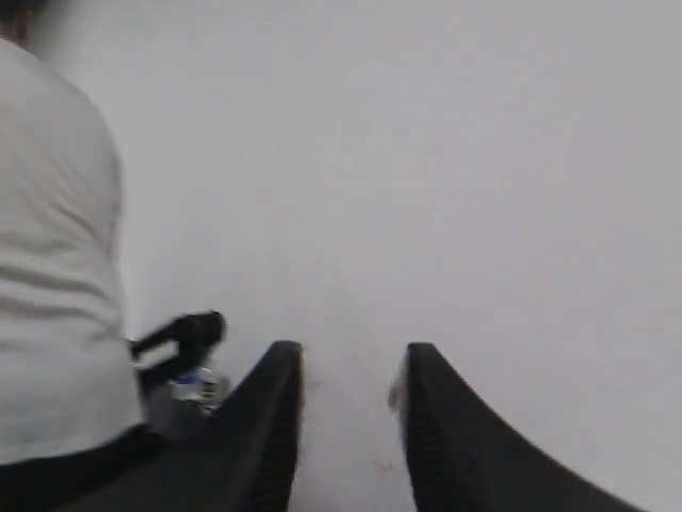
Q: depth check: the spot at pixel column 86, row 52 vs the spot at pixel column 384, row 163, which is farther
A: The spot at pixel column 86, row 52
Q: Looking at this photo, what's the depth of the spot at pixel column 139, row 190?
A: 135.6 centimeters
Q: Nearer to camera: the spot at pixel column 221, row 16, or the spot at pixel column 615, row 224?
A: The spot at pixel column 615, row 224
Q: For this image, determine the depth of the spot at pixel column 266, row 50.
A: 103.1 centimeters
Q: Distance between the spot at pixel column 266, row 50 and the spot at pixel column 139, row 190 please
A: 55.3 centimeters
Q: What is the direct line distance between the spot at pixel column 615, row 224 and the spot at pixel column 384, row 163?
A: 36.6 centimeters
Q: Estimate the camera's range to the spot at pixel column 148, row 316.
A: 137.8 centimeters
